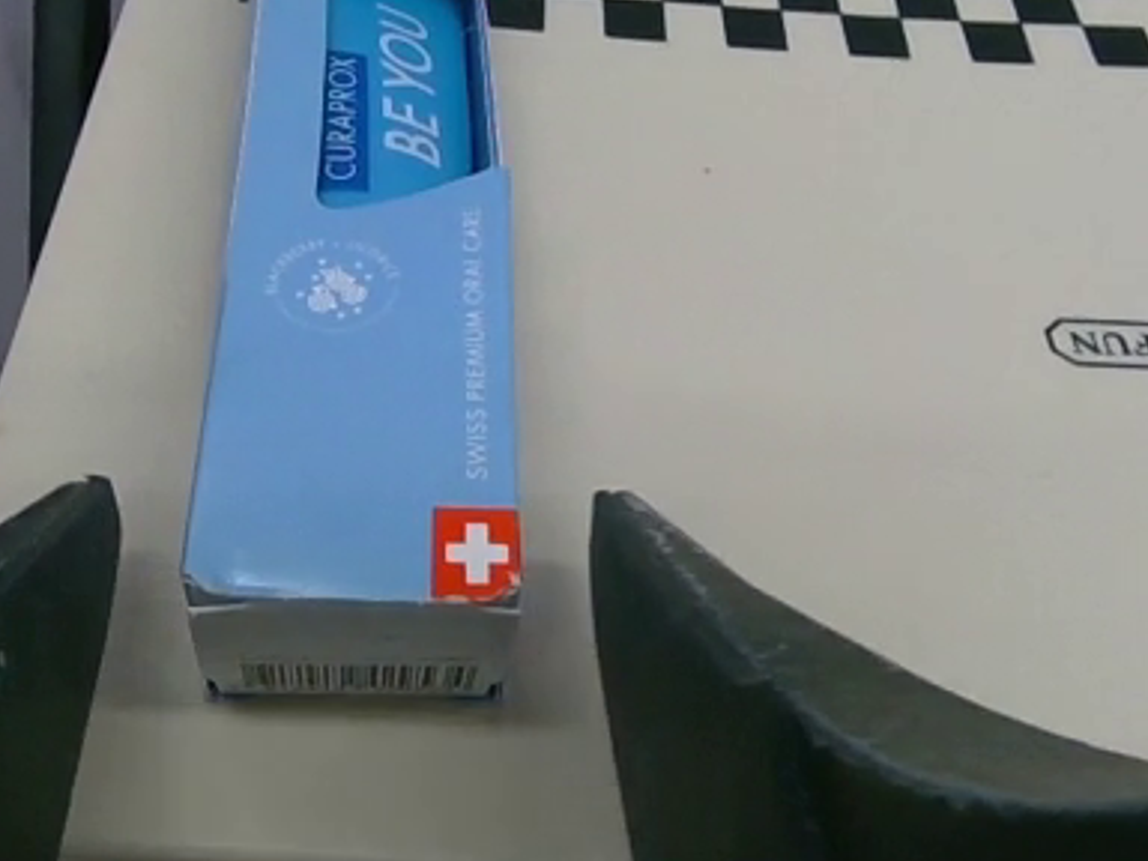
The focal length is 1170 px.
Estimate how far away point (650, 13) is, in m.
0.236
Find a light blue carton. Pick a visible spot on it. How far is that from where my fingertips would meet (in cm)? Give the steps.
Where the fingertips would meet: at (349, 510), depth ≈ 14.8 cm
Light blue carton: at (351, 560), depth ≈ 12.4 cm
Ahead = object depth − fingertip depth = 12.4 − 14.8 = -2.4 cm
Right of the fingertips ≈ 0.2 cm
Down from the fingertips ≈ 0.1 cm
Total distance = √(ahead² + right² + down²) = √((-2.4)² + 0.2² + 0.1²) = 2.4 cm
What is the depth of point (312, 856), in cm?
13.5
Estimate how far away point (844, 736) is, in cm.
7.3
